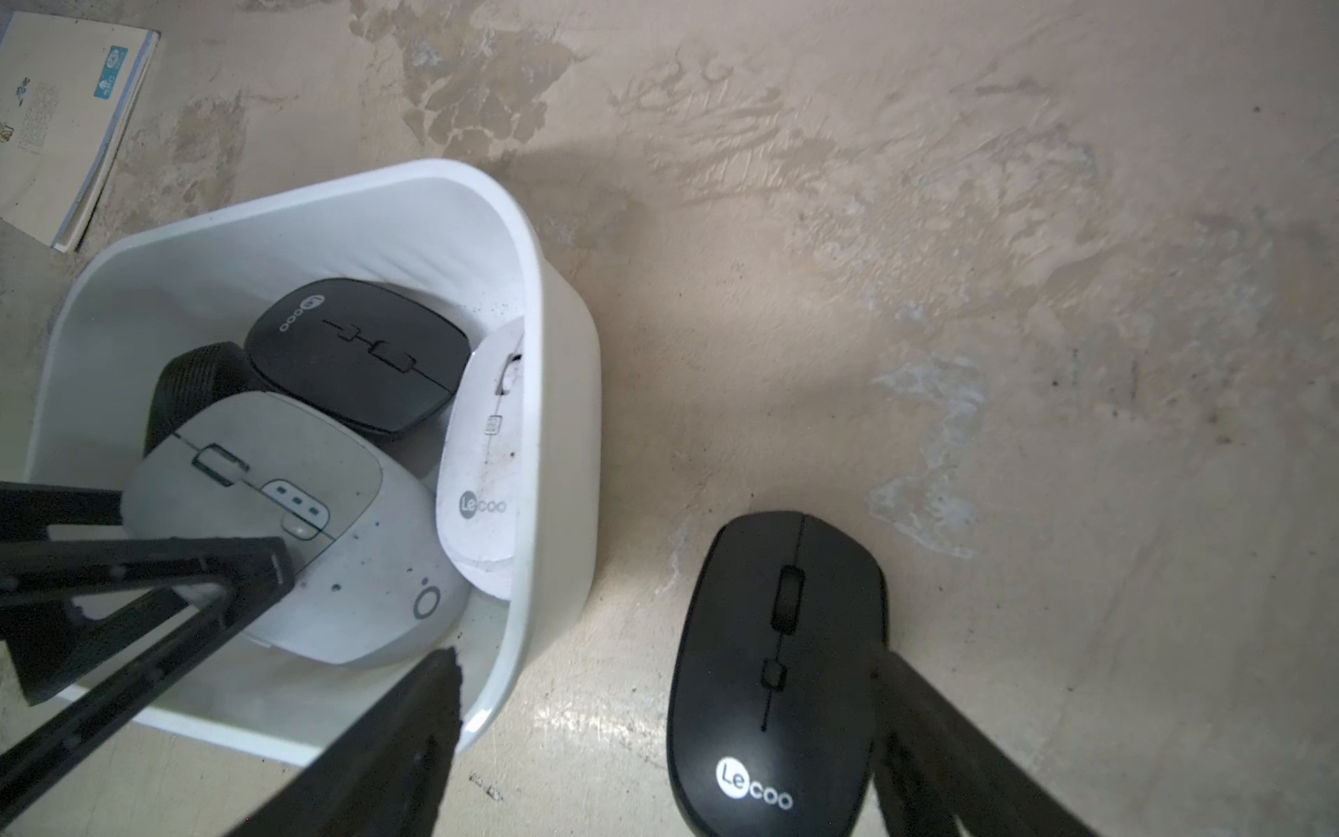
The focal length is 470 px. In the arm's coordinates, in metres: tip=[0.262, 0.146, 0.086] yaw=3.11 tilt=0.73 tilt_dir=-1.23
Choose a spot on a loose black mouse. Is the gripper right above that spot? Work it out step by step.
Loose black mouse: at (775, 653)
Spot straight below the gripper: (715, 629)
Gap right in the image ~ 0.017 m
Gap up in the image ~ -0.004 m
Image right, in the arm's axes = (cos(yaw), sin(yaw)) = (cos(3.11), sin(3.11)) = (-1.000, 0.032)
Image up, in the arm's axes = (-sin(yaw), cos(yaw)) = (-0.032, -1.000)
Move = gap right * image right + gap up * image up = 0.017 * (-1.000, 0.032) + (-0.004) * (-0.032, -1.000) = (-0.017, 0.005) m
Goal = tip + move = (0.262, 0.146) + (-0.017, 0.005) = (0.245, 0.151) m
Distance to move = sqrt((-0.017)**2 + 0.005**2) = 0.018 m
Lined up (within 0.02 m)? 0.018 < 0.02, so yes
